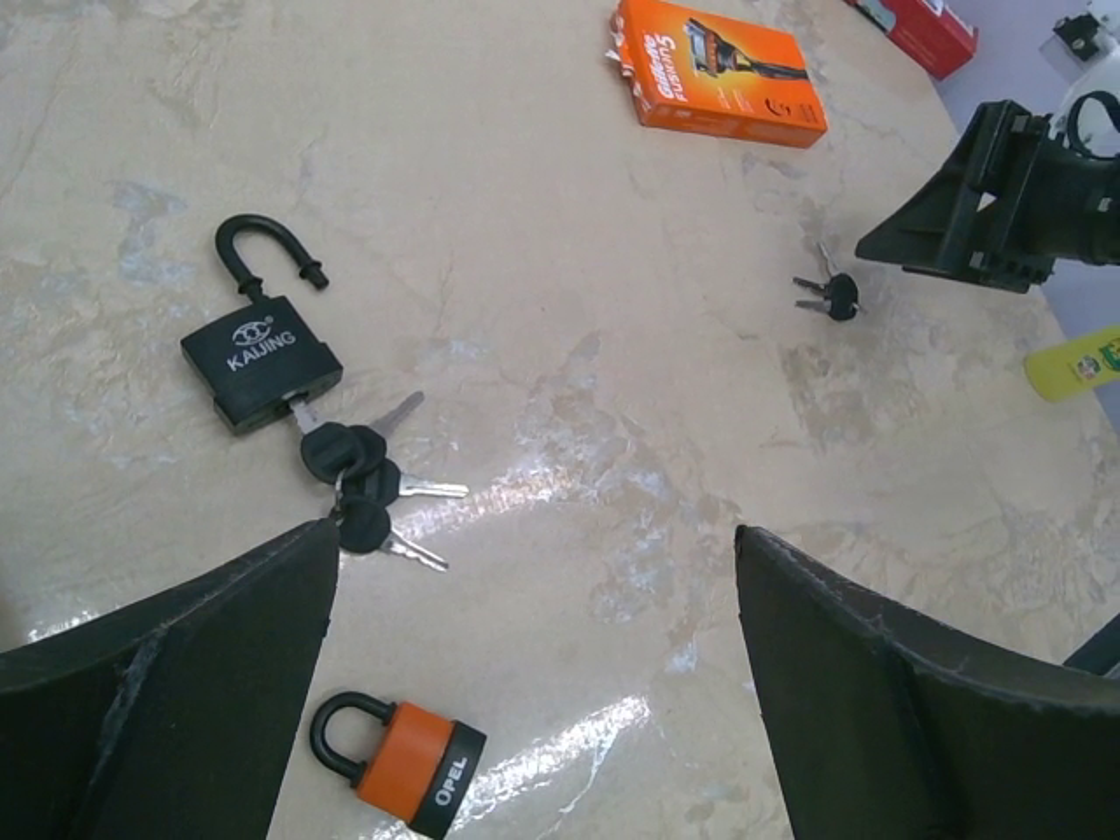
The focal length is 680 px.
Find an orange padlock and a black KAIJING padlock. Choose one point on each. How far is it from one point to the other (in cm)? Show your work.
Orange padlock: at (417, 777), depth ≈ 28.5 cm
Black KAIJING padlock: at (258, 357), depth ≈ 30.7 cm
Gap across the image ≈ 19.4 cm
Depth gap = 30.7 - 28.5 = 2.2 cm
Total distance = √(gap across the image² + depth gap²) = √(19.4² + 2.2²) = 19.5 cm
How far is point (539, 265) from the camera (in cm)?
42.3
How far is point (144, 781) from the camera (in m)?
0.08
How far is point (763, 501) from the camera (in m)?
0.44
